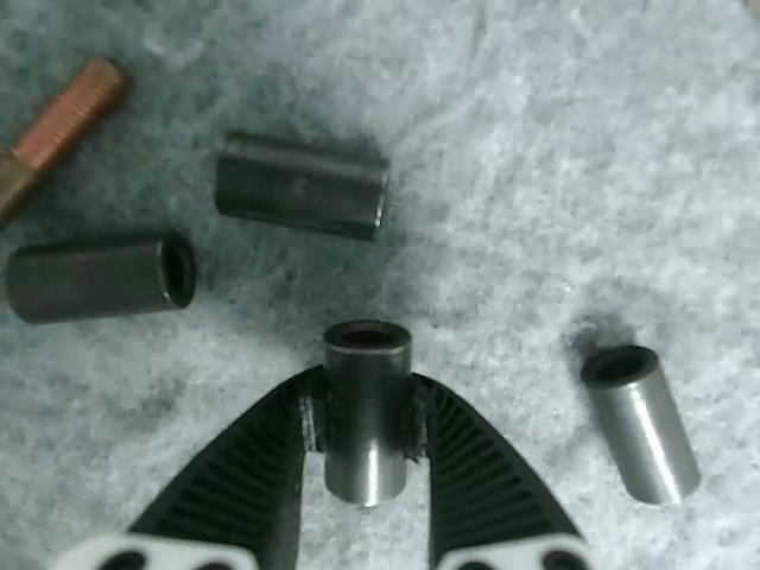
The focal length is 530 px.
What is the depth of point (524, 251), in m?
0.125
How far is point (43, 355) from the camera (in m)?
0.130
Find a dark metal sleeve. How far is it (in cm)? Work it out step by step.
Location: (273, 181)
Opposite edges: (217, 171), (384, 200)
Apparent size = √((384 - 217)² + (200 - 171)²) = 169 px
Real size ≈ 3.4 cm
Distance = focal length · real size / apparent size = 530 · 3.4 / 169 = 10.7 cm
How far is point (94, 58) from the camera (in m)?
0.110
